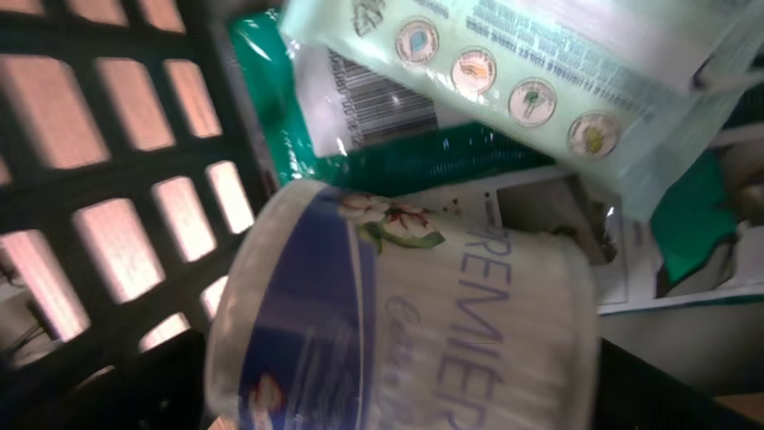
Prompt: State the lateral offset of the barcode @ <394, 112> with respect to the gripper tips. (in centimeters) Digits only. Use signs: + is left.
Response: -0.4

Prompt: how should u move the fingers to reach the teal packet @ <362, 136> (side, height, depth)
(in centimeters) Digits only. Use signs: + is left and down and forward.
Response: (0.8, -3.6, 6.6)

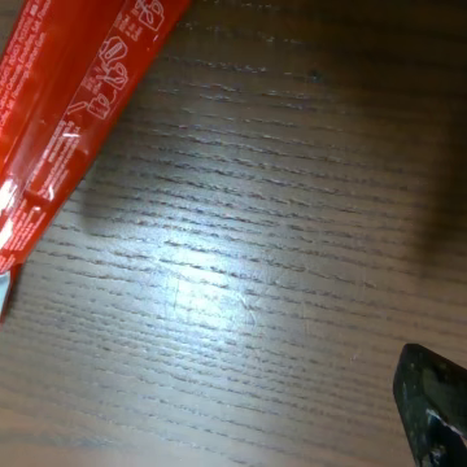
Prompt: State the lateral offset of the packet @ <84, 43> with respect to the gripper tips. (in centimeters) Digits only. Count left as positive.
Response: 2.0

